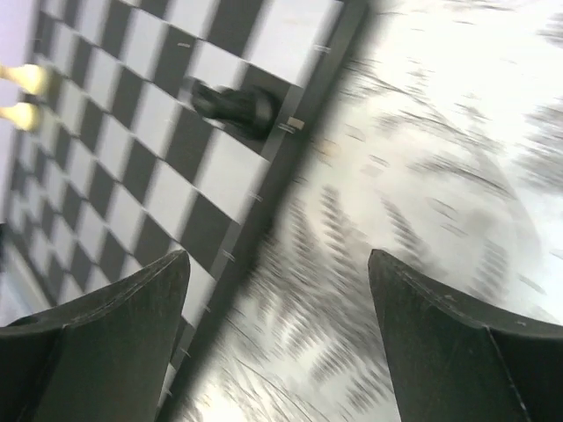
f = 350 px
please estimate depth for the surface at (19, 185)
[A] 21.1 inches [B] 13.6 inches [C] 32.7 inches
B
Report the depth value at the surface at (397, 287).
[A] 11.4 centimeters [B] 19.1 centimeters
A
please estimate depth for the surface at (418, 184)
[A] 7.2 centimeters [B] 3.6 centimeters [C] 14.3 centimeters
C
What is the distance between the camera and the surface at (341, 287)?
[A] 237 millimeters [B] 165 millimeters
B
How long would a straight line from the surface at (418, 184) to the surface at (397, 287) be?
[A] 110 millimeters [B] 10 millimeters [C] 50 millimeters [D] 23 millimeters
C
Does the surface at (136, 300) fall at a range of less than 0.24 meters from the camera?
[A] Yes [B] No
A
